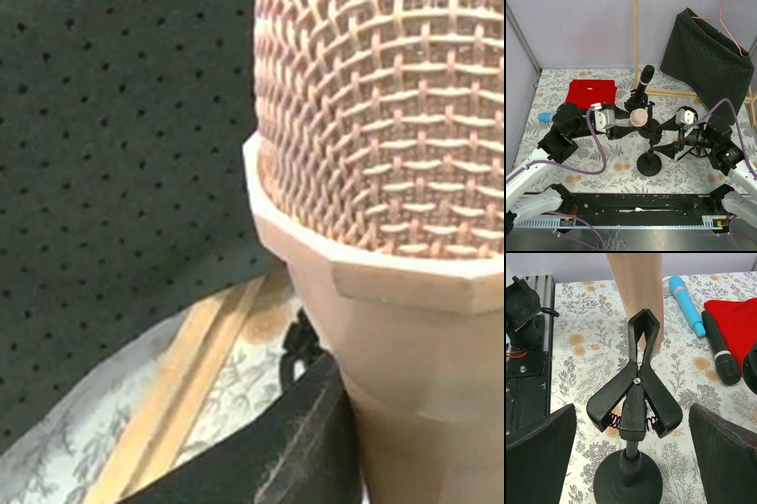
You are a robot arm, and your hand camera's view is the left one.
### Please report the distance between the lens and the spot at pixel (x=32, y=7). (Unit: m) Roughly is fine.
0.52 metres

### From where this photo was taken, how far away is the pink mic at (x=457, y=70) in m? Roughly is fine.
0.08 metres

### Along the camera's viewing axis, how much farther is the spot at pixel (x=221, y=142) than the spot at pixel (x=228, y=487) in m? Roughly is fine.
0.53 metres

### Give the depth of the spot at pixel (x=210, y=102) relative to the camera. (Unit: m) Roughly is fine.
0.59 metres

